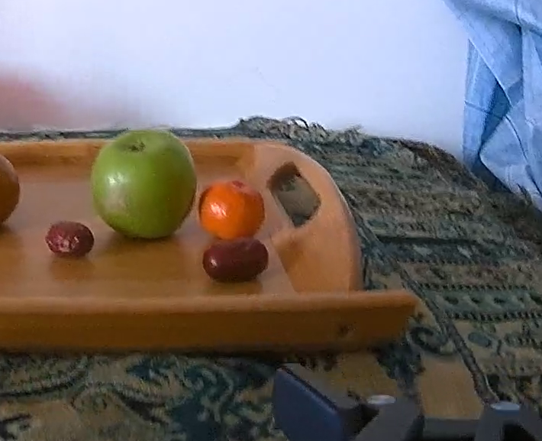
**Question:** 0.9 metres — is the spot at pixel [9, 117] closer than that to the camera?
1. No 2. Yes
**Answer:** 2

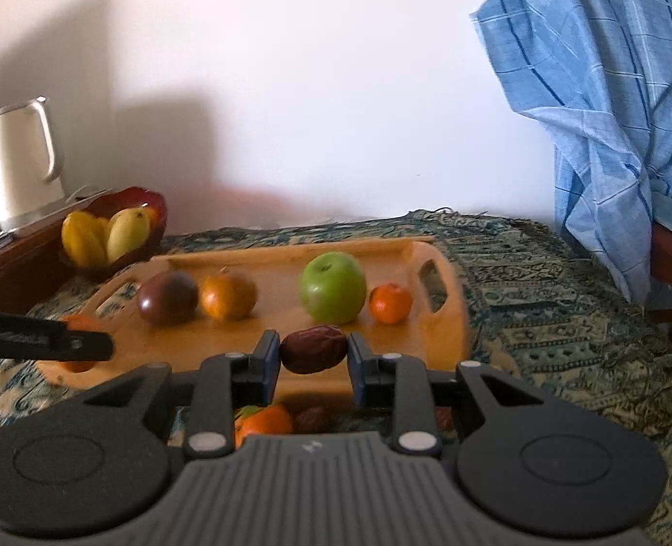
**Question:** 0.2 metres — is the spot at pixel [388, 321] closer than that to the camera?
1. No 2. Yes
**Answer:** 1

